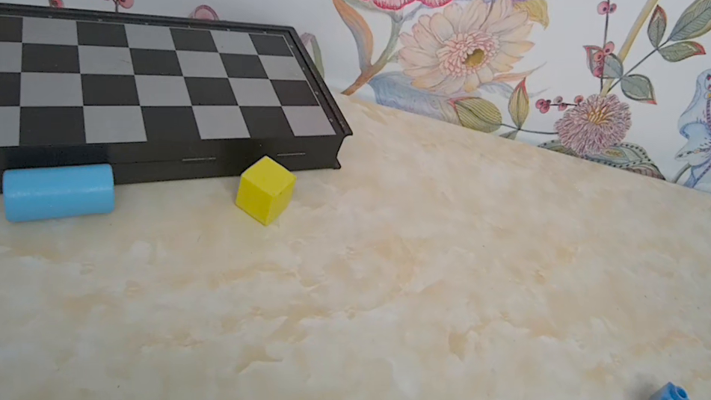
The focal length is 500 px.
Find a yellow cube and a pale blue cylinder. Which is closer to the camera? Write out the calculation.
Yellow cube: pixel (266, 182), depth ≈ 35.3 cm
Pale blue cylinder: pixel (42, 194), depth ≈ 29.6 cm
Compare the depths: 29.6 < 35.3
Answer: pale blue cylinder
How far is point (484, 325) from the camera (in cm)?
36.2
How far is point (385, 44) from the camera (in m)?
0.522
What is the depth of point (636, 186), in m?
0.579
